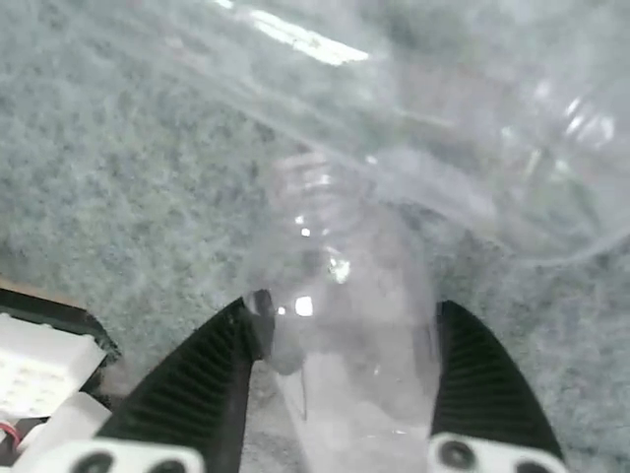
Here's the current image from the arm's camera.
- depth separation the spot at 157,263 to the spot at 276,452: 0.051 metres.
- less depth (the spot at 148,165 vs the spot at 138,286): The spot at 148,165.
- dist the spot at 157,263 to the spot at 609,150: 0.126 metres.
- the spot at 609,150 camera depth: 0.104 metres.
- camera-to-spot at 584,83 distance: 0.098 metres.
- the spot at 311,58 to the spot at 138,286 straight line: 0.091 metres.
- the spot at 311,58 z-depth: 0.103 metres.
